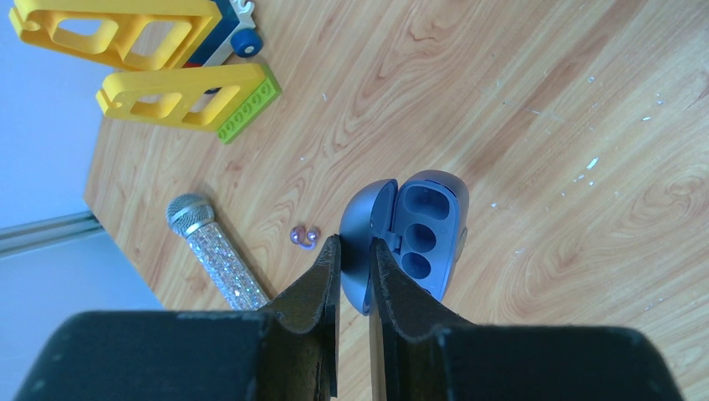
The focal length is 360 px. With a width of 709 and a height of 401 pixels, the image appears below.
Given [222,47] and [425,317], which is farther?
[222,47]

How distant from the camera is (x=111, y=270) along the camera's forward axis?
1.975ft

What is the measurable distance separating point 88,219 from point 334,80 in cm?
55.9

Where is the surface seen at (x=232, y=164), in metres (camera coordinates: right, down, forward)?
(-0.145, -0.044, 0.407)

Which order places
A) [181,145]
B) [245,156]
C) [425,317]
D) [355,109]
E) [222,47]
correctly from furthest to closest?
1. [181,145]
2. [245,156]
3. [222,47]
4. [355,109]
5. [425,317]

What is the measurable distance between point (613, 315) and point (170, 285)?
52.8cm

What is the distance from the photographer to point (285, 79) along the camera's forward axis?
346 mm

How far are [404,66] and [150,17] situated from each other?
0.198 m

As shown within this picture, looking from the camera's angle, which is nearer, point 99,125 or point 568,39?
point 568,39

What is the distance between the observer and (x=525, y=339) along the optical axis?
0.033m

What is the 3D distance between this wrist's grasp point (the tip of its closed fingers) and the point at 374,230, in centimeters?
1.0

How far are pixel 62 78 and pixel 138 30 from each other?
0.257m

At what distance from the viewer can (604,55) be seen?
223mm

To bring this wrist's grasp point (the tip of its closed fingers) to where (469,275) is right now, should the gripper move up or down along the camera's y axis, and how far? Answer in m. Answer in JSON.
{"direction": "down", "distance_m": 0.041}

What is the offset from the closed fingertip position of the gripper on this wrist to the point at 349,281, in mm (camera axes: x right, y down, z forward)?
(-3, 14, -2)

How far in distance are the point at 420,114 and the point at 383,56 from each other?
57 millimetres

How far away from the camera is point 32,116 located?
45.2 centimetres

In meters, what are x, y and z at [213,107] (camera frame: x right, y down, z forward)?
(-0.146, -0.096, 0.358)

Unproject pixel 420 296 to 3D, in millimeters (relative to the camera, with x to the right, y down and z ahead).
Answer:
(15, 23, 89)

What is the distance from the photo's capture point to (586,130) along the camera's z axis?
0.237 meters

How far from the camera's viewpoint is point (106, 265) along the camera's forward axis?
60.3 cm

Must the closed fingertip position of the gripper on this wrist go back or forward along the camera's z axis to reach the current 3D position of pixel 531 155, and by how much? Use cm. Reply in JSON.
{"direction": "forward", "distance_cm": 10.6}

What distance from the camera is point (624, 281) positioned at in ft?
0.800

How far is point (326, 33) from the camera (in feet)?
1.031

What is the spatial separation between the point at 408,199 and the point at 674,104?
7.33 inches

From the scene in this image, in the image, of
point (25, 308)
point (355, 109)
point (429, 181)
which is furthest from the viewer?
point (25, 308)

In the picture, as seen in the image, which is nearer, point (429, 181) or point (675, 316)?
point (429, 181)
